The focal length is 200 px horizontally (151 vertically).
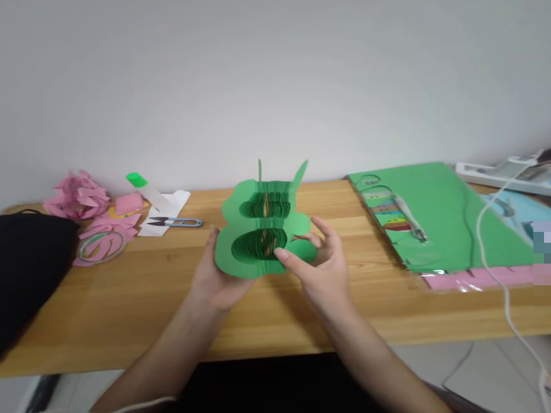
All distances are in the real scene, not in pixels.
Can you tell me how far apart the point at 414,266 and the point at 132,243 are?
1.625 feet

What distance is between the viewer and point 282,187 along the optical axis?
21.9 centimetres

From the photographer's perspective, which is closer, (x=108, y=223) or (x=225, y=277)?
(x=225, y=277)

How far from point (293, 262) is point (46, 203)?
482mm

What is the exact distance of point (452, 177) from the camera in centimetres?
45.5

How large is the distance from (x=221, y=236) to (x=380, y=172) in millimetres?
434

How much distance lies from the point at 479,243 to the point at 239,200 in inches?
15.88

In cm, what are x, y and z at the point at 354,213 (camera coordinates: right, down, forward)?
(15.9, 1.9, 42.9)

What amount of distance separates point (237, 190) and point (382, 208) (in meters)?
0.331

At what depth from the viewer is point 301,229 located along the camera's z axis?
26.6cm

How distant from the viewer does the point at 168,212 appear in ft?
1.354

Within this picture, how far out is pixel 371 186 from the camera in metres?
0.467

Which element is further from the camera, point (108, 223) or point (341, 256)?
point (108, 223)

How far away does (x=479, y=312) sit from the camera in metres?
0.305

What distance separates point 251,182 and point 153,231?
300mm

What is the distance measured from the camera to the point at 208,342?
20.2 cm

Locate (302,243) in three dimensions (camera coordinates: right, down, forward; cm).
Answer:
(3.4, 6.3, 26.1)

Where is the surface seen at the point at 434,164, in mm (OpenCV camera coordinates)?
(353, -124, 479)

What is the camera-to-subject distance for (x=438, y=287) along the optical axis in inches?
12.98

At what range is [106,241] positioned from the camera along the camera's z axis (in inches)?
14.54
